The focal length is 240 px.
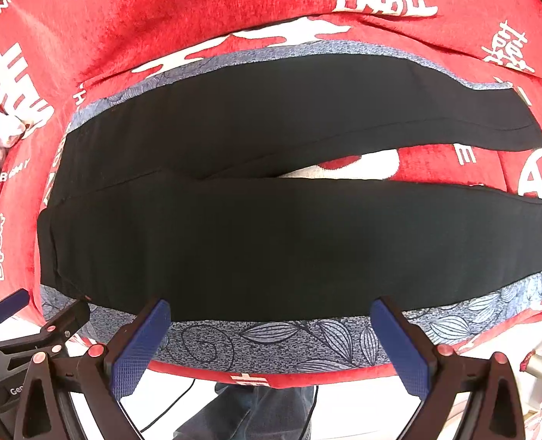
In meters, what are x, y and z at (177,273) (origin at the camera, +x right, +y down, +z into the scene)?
(-0.080, 0.045, 0.190)

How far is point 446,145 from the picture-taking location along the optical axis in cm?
20.4

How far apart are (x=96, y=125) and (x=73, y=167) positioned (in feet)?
0.22

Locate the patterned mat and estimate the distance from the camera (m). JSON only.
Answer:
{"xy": [275, 339], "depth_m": 0.186}

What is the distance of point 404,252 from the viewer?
0.18 meters

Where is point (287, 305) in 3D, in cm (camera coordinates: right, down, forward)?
(1.3, 7.0, 18.7)

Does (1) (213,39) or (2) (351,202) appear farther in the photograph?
(1) (213,39)

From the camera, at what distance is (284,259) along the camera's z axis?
0.19 m

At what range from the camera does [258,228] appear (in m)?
0.19

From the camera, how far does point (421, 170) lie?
0.20 m

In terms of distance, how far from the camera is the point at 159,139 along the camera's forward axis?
0.743 feet

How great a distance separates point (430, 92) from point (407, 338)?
0.960 feet

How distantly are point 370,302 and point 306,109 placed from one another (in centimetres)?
19.0

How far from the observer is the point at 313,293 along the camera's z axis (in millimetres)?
186

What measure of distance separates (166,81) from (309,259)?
28.9 centimetres

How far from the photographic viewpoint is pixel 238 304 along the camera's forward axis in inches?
7.47

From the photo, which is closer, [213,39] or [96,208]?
[96,208]
